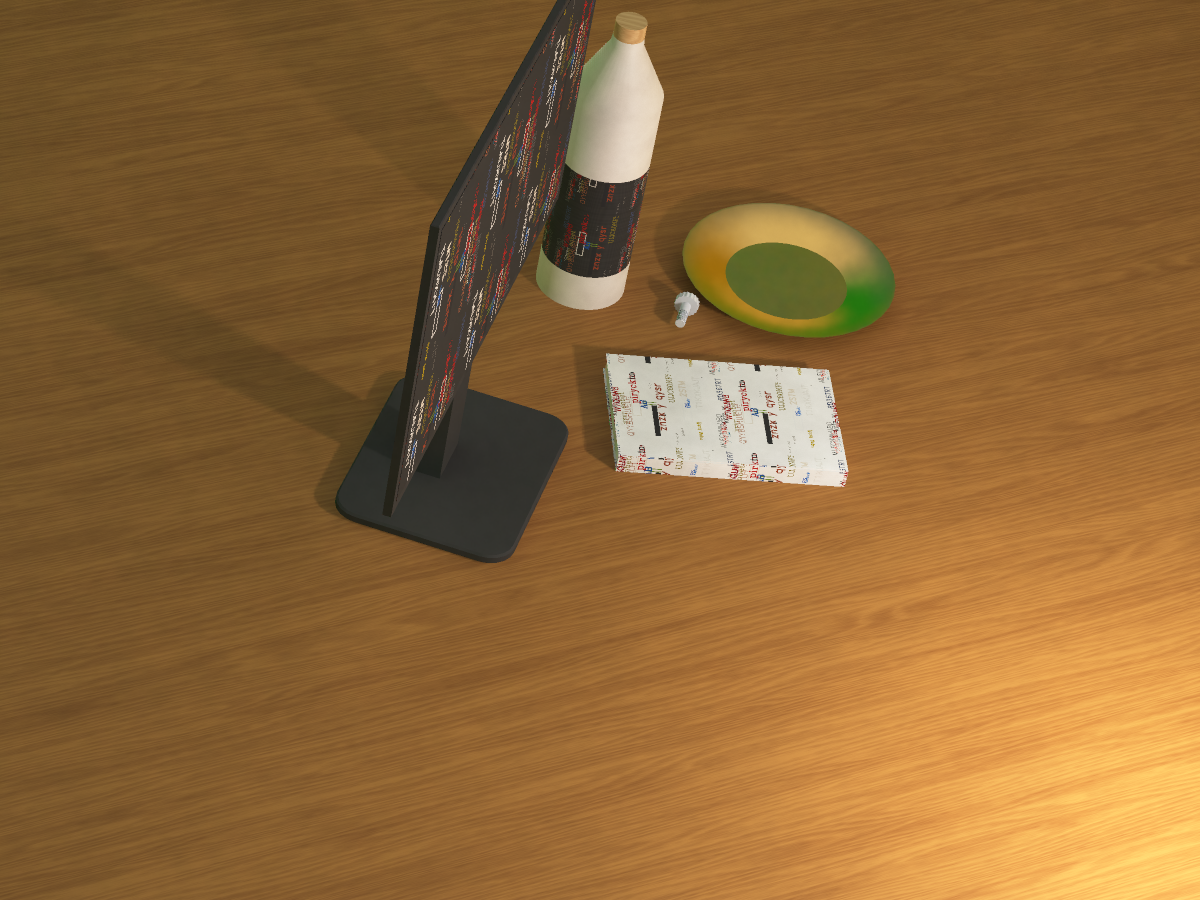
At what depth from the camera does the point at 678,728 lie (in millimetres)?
3447

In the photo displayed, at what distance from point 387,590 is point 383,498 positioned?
112 mm

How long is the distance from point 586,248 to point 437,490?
0.337m

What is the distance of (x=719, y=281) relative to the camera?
3930 millimetres

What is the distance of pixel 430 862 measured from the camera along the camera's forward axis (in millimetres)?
3278

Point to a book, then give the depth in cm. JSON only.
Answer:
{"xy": [724, 420], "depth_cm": 374.8}

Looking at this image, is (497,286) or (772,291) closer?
(497,286)

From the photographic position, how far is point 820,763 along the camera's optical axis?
11.291ft

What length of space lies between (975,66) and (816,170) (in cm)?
29.6

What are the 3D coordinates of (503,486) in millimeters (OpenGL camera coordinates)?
(-88, -33, -3639)

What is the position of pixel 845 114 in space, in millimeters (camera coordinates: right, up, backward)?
(259, 354, -4200)

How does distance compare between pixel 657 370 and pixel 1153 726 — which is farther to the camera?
pixel 657 370

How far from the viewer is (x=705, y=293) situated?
3.894 meters

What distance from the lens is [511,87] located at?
333.9 cm

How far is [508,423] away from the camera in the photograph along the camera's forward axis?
370.8 cm

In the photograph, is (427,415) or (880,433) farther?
(880,433)

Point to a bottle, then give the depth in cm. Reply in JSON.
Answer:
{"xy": [603, 173], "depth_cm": 376.8}

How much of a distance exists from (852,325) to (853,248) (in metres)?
0.130

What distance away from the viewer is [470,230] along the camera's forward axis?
3.322 m
